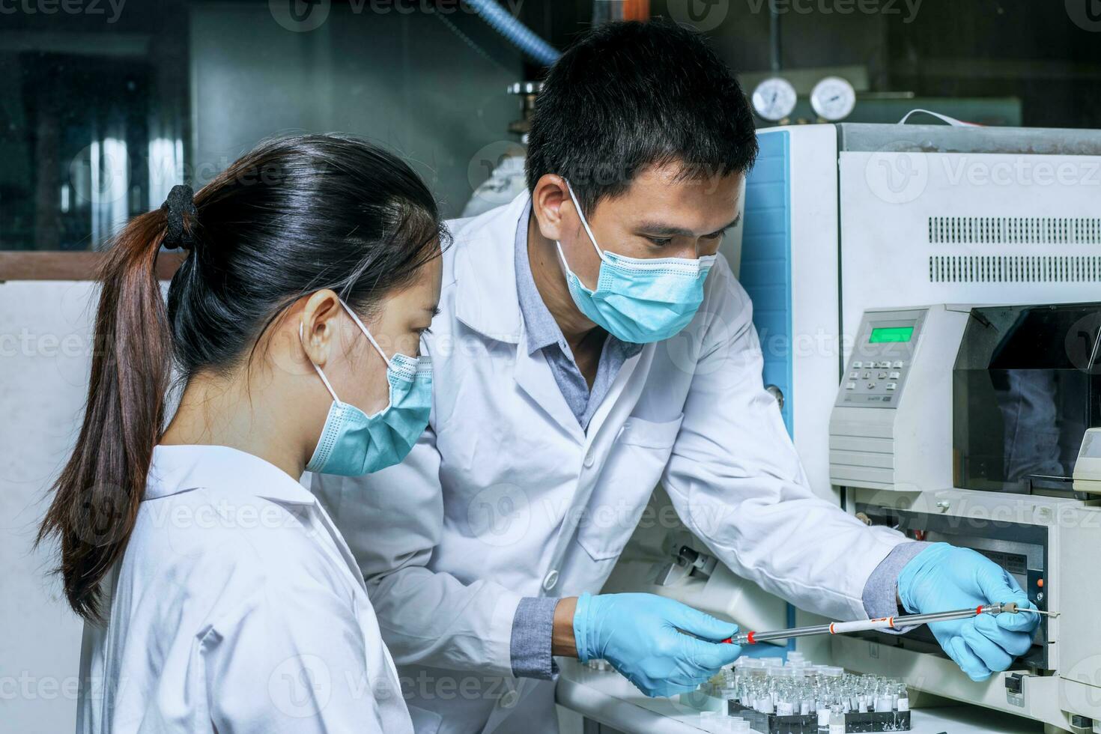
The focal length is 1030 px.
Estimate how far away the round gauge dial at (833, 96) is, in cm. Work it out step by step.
Opposite edges: (809, 98), (856, 98)
Physical size ≈ 11.8 cm
Size in pixels = 856 - 809 = 47 px
Depth = focal length * physical size / size in pixels = 1030 * 11.8 / 47 = 258.6 cm
